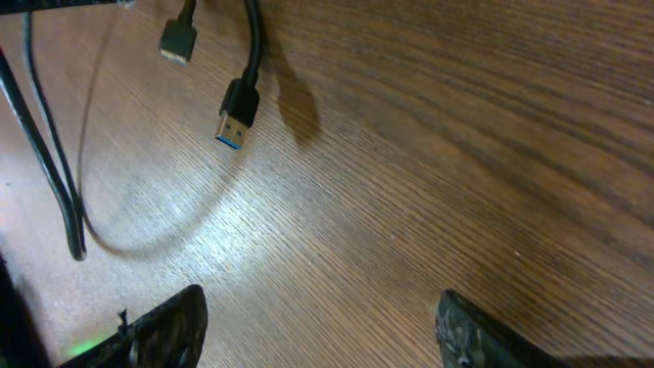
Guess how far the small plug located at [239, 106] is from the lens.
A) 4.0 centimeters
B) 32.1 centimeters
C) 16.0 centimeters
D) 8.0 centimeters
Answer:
C
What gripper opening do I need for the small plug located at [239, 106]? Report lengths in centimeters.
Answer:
1.6 centimeters.
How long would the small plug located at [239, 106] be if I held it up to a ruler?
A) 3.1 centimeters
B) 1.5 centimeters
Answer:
A
